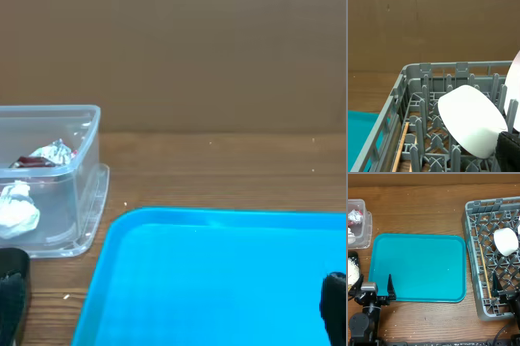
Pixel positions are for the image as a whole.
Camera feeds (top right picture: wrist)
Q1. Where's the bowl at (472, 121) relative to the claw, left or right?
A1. Right

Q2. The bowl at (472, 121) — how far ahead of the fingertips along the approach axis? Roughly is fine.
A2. 4 in

